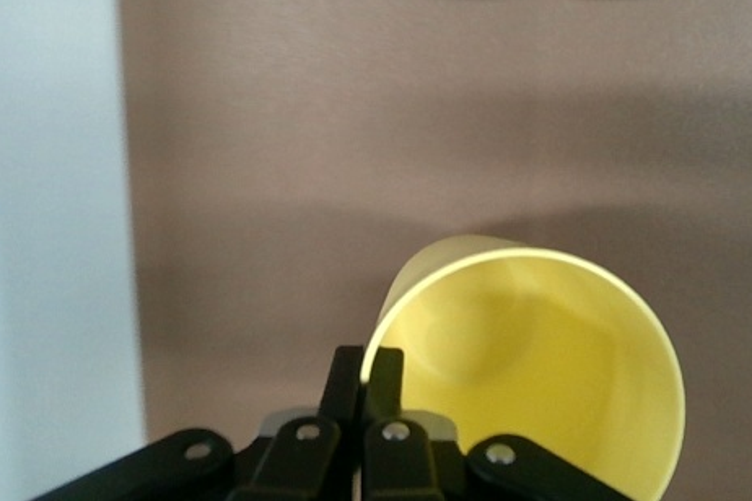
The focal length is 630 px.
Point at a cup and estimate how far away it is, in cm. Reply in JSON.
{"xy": [529, 342], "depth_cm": 23.1}
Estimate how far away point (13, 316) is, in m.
0.183
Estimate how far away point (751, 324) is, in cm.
25.0
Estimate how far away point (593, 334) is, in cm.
20.0
